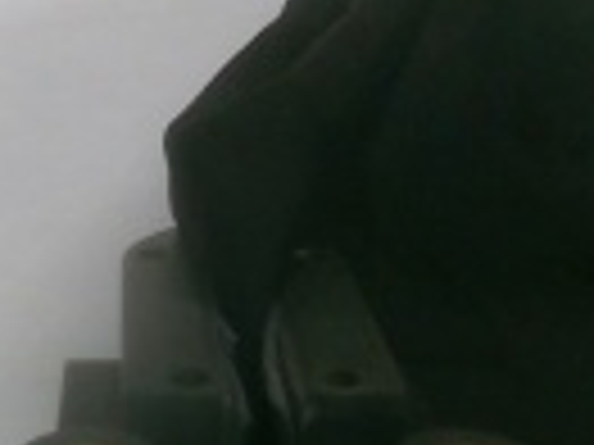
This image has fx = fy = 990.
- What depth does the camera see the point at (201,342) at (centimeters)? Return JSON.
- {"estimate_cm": 8.8}
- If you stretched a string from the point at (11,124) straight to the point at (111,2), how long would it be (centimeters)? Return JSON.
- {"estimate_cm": 3.3}
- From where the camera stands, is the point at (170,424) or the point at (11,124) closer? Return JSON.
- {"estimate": "point at (170,424)"}
